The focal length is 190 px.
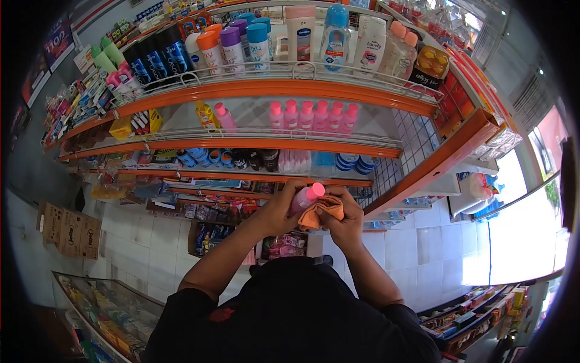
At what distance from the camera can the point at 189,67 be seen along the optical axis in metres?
0.306

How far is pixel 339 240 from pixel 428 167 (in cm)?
32.1

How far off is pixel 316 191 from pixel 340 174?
0.427 m

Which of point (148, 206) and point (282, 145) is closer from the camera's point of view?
point (282, 145)

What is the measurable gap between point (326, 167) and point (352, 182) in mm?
125

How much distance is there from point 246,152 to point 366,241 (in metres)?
1.367

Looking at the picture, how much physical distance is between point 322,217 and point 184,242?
67.81 inches

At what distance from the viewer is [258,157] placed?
68.1 centimetres

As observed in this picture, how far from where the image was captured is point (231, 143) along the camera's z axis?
60.5cm

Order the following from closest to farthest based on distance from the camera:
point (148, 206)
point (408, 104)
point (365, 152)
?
point (408, 104), point (365, 152), point (148, 206)

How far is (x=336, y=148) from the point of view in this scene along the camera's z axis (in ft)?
1.781

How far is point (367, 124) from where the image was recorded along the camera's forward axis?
1.698 feet

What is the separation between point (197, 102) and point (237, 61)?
7.24 inches

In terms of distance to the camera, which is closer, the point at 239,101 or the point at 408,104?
the point at 408,104

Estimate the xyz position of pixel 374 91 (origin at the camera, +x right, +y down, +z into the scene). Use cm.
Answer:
(17.1, -18.8, 31.4)

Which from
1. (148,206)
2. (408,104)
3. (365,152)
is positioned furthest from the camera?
(148,206)

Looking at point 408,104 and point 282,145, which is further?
point 282,145

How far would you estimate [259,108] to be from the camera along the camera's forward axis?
0.538 metres

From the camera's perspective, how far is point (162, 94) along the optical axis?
34.1cm

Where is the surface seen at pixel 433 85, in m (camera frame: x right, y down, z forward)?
(0.312, -0.216, 0.272)

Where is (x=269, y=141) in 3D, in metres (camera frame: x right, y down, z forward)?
(-0.065, -0.134, 0.570)

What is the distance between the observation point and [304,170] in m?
0.715

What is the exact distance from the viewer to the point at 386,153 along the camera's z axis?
503mm
